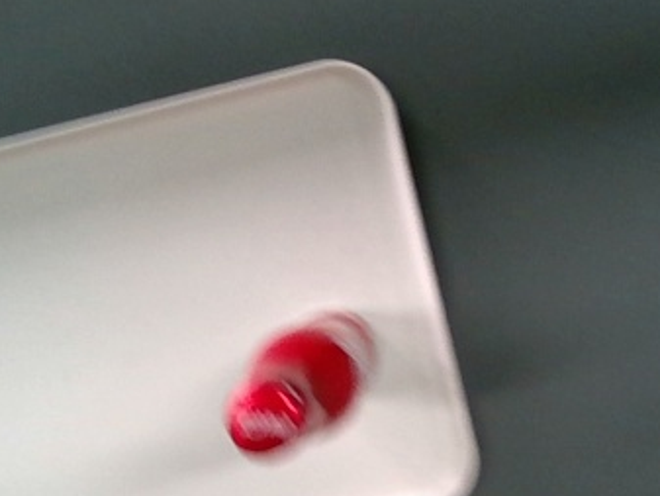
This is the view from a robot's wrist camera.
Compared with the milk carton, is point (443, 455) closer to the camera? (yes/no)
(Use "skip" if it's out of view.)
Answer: skip
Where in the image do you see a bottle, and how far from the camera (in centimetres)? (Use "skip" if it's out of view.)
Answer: (294, 393), 28.8 centimetres
